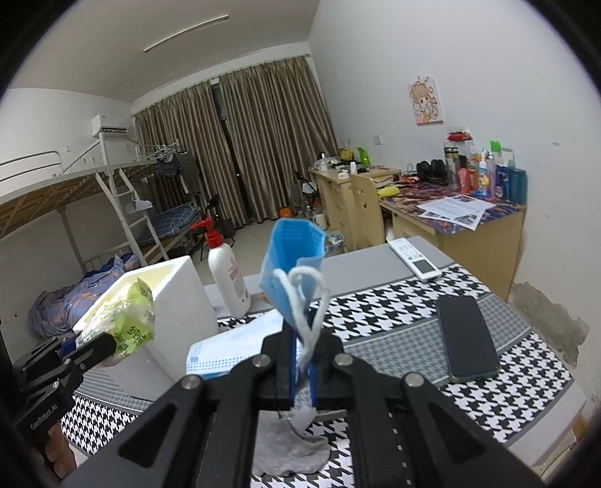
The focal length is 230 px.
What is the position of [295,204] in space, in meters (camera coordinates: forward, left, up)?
(3.560, 0.091, 0.816)

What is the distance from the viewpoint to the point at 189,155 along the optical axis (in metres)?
3.181

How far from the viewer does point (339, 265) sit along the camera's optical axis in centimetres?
54.0

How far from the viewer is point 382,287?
42.6cm

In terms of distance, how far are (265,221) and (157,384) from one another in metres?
3.814

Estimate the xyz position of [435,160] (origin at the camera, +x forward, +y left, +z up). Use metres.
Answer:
(1.059, -0.756, 0.539)

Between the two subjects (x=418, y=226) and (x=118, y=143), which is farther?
(x=118, y=143)

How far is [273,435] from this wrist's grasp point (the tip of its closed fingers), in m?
0.157

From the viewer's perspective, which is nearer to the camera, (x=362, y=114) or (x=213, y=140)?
(x=362, y=114)

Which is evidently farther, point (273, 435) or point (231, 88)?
point (231, 88)

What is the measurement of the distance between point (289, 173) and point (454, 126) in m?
2.997

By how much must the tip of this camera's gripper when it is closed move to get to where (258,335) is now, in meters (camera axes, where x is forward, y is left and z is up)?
(0.020, 0.030, -0.018)

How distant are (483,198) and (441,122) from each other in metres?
0.611

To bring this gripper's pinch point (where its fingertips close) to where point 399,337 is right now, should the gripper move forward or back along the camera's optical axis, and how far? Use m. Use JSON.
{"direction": "forward", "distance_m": 0.177}

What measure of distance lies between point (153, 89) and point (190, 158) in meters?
1.797

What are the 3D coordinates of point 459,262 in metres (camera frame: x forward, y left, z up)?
(0.627, -0.519, -0.023)

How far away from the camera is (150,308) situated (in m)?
0.159

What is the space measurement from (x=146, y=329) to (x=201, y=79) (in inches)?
171.72

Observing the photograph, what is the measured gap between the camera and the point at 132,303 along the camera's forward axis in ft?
0.486

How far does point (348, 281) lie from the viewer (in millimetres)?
471

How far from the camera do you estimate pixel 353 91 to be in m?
2.041

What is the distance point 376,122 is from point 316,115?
5.998 feet

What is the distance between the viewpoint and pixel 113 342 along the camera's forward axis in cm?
12.5

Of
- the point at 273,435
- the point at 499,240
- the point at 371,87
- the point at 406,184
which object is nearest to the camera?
the point at 273,435

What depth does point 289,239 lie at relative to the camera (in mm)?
95

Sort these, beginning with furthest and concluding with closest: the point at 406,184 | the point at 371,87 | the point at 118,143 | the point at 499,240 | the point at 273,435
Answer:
the point at 118,143 → the point at 371,87 → the point at 406,184 → the point at 499,240 → the point at 273,435

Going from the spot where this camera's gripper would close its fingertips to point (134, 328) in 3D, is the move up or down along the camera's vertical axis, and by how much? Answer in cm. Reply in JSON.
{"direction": "down", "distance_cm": 2.1}
